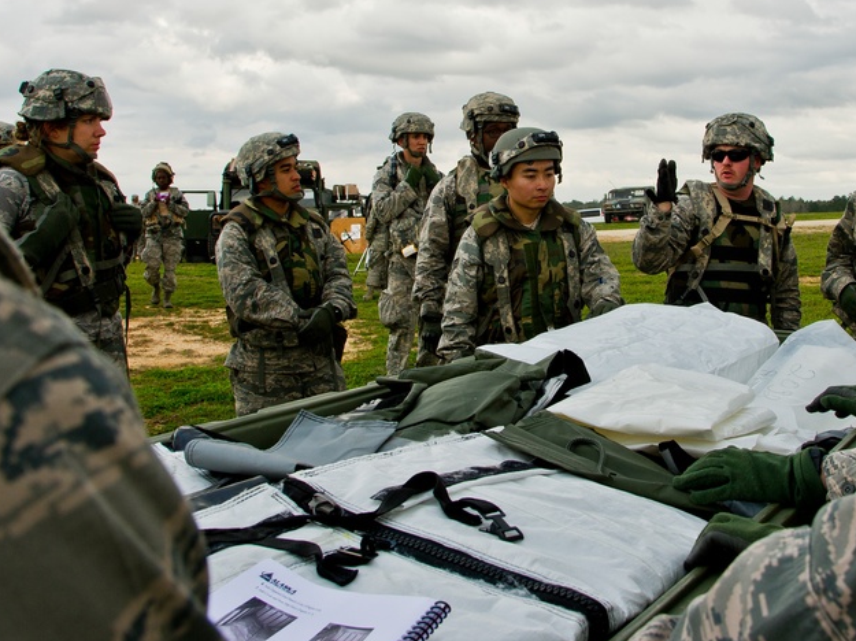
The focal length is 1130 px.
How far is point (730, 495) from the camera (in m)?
1.74
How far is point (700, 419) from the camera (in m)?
1.96
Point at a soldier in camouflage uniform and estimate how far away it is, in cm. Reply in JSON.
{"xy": [66, 203], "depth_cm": 312.2}
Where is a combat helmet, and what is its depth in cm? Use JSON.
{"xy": [65, 97], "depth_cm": 318.3}
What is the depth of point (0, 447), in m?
0.97
